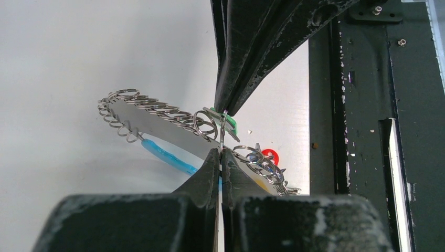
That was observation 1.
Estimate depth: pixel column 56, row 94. 29.2 cm
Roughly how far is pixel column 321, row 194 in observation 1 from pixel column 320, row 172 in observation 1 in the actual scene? 2.4 cm
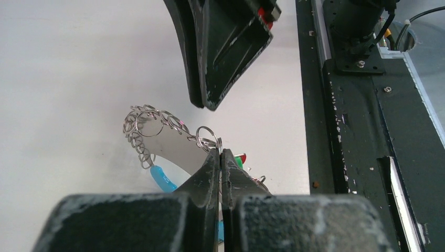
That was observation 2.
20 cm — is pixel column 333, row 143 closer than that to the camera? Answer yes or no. no
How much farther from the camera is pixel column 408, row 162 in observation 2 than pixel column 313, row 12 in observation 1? 18.3 cm
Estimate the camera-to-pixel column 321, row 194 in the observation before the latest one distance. 25.5 cm
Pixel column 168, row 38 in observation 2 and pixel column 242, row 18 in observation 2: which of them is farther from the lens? pixel column 168, row 38 in observation 2
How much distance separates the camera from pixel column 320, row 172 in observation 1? 26.4 cm
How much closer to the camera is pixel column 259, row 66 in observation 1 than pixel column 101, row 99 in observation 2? 24.1 cm
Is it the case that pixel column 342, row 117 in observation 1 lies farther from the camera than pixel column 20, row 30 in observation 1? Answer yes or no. no
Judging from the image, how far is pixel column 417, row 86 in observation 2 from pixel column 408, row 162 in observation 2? 13.2 cm
